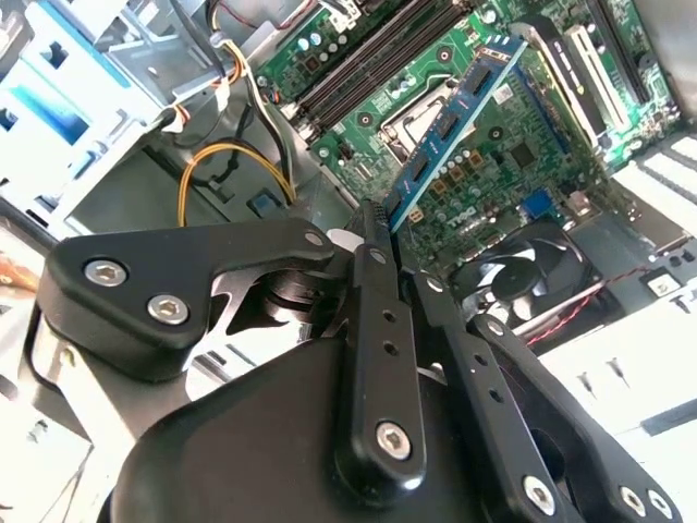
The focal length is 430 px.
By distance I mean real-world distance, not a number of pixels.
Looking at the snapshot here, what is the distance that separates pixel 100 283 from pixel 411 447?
0.058 m

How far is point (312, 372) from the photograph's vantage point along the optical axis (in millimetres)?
81

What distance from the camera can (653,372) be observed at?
19.43 inches

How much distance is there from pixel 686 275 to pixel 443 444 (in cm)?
25.8

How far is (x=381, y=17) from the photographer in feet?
0.989

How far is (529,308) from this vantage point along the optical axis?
27.8cm

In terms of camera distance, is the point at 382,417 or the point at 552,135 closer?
the point at 382,417

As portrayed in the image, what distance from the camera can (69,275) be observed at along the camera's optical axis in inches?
2.81

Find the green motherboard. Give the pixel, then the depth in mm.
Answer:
(524, 163), 357 mm

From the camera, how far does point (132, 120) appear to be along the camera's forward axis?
203 millimetres

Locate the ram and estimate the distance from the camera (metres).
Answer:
(464, 109), 0.148 metres

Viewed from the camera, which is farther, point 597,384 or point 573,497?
point 597,384

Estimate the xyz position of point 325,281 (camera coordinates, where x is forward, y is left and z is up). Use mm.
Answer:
(116, 6, -6)

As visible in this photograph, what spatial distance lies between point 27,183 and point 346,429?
22.5cm

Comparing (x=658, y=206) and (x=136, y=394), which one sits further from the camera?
(x=658, y=206)

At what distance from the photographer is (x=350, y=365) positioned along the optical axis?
8.1 cm

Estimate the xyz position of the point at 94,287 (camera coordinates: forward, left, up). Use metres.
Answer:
(0.072, 0.042, -0.005)

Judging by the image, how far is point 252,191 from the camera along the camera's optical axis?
1.273 feet

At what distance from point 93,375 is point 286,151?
0.989 feet
